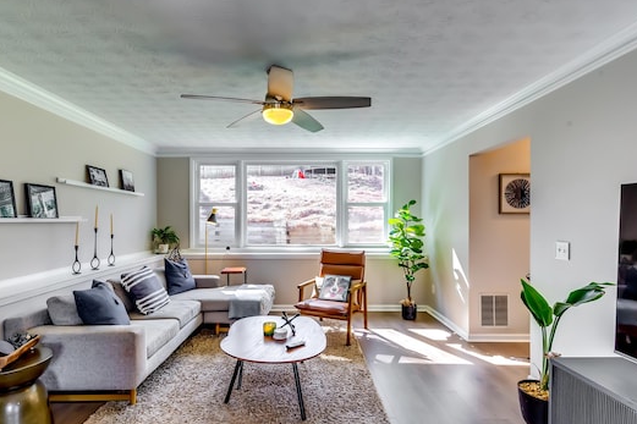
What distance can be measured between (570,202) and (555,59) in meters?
0.98

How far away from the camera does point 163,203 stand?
5163 mm

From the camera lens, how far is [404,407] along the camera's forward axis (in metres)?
2.50

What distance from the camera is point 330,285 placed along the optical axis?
4231mm

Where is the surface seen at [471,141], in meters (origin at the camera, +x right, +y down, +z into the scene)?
(1.67, -0.77, 3.90)

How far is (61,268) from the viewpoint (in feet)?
9.82

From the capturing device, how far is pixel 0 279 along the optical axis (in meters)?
2.35

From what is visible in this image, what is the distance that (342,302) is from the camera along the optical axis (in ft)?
13.2

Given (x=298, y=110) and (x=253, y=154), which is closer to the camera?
(x=298, y=110)

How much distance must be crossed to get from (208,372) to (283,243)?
2.54 metres

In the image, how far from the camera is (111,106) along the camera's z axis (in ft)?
10.4

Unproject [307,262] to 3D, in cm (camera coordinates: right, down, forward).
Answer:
(-18, 76, 509)

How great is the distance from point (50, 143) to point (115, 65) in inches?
46.6

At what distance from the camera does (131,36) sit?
6.47 feet

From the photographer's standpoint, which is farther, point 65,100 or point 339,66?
point 65,100

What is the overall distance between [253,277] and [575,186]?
3936 mm

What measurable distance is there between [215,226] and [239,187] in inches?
27.9

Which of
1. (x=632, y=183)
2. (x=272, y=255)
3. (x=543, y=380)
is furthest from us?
(x=272, y=255)

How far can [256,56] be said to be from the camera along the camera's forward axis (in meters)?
2.24

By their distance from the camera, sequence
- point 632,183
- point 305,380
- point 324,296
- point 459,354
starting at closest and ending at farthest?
point 632,183
point 305,380
point 459,354
point 324,296

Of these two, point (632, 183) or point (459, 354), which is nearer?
point (632, 183)

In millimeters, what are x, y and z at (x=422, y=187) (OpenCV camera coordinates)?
(1568, -362, 5330)

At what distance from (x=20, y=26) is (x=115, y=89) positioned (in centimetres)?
94
